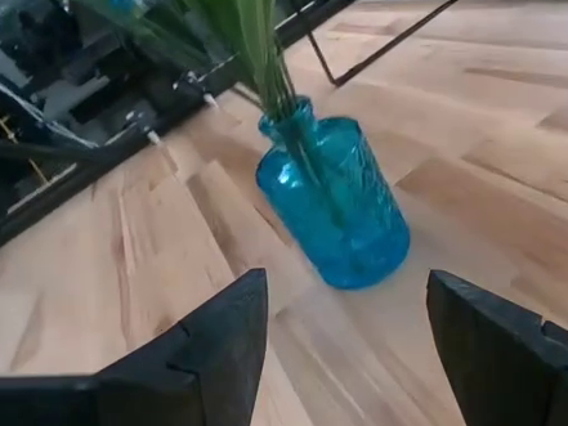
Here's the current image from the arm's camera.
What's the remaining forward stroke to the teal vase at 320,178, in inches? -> Approx. 4.1 inches.
